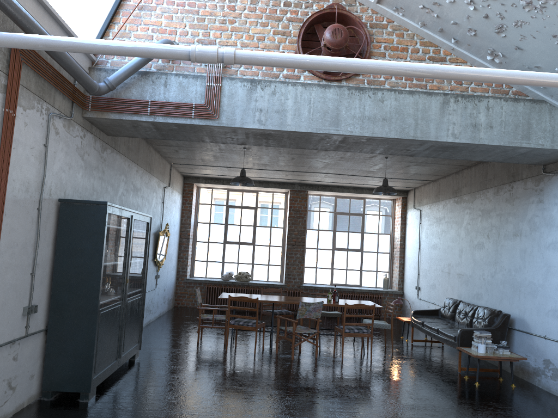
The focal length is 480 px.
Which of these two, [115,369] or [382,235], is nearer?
[115,369]

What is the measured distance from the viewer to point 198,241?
15.2 m

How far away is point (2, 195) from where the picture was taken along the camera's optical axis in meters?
4.41

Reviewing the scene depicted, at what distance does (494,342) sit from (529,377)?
0.71 m

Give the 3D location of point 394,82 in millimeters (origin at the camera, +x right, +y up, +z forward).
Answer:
(1579, 1727, 6589)

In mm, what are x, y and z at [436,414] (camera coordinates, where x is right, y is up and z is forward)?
(1890, -2465, 5790)

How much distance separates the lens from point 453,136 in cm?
645

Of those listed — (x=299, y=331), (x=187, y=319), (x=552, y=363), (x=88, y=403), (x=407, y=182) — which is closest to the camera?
(x=88, y=403)

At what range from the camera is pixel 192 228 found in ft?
48.6

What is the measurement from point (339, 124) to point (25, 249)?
4010mm

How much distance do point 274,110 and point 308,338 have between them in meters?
4.13

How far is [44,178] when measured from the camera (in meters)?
5.25

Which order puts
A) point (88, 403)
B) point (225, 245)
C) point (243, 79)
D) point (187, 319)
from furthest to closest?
point (225, 245) > point (187, 319) > point (243, 79) > point (88, 403)

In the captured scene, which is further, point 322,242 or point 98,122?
point 322,242

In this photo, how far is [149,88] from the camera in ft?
20.8

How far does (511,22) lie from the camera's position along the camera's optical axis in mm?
5523

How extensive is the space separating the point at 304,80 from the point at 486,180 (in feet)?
16.3

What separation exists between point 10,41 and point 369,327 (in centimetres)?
786

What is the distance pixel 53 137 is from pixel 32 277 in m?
1.58

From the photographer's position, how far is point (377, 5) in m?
6.50

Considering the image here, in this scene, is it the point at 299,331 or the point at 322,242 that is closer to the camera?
the point at 299,331

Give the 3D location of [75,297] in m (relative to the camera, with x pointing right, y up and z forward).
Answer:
(-2.35, -1.02, 5.57)

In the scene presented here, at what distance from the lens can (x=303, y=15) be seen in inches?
261
